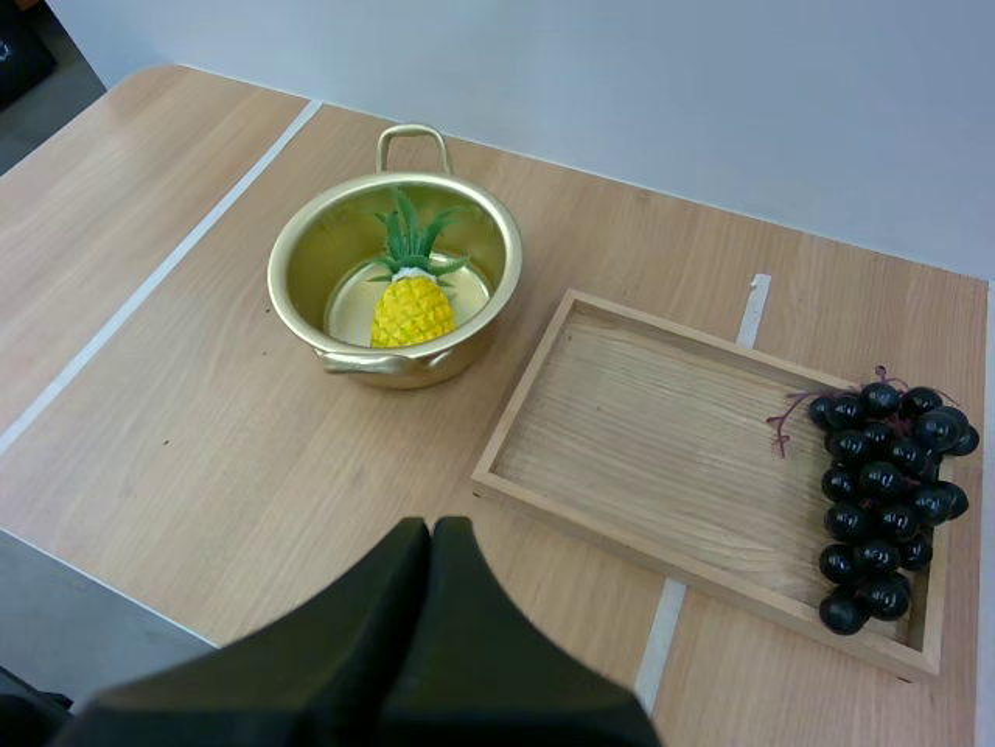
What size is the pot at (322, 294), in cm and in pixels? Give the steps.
Actual size ≈ 15.9 cm
Opposite edges: (328, 192), (478, 354)
Apparent size = √((478 - 328)² + (354 - 192)²) = 221 px
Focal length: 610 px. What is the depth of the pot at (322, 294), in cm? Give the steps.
Distance from the camera = focal length × actual size / apparent size = 610 × 15.9 / 221 = 43.9 cm
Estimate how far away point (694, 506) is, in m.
0.36
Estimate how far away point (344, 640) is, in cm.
6.6
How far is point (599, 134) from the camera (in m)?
0.50
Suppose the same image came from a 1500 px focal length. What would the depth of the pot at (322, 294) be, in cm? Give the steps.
Distance from the camera = focal length × actual size / apparent size = 1500 × 15.9 / 221 = 107.9 cm
